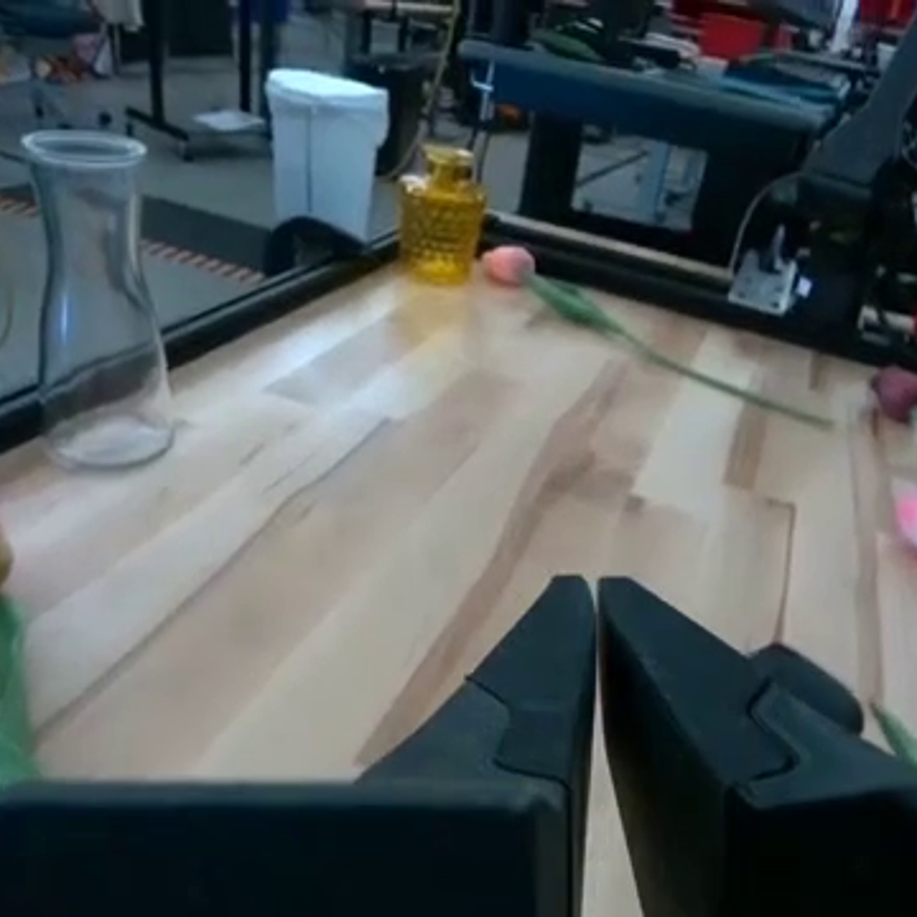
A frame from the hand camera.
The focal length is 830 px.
What's the physical length of the yellow vase at [444, 199]? Use cm. Roughly is fine. Digits only. Answer: 10
How wide does the hand have to open to take the yellow vase at [444, 199]? Use cm. Roughly is fine. Digits only. Answer: 7
